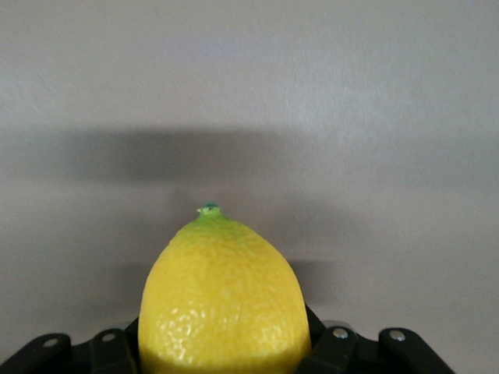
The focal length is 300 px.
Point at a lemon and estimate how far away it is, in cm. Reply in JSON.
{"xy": [222, 307], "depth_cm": 8.8}
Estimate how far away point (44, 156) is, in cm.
16.0
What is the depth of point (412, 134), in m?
0.16
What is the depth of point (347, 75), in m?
0.15
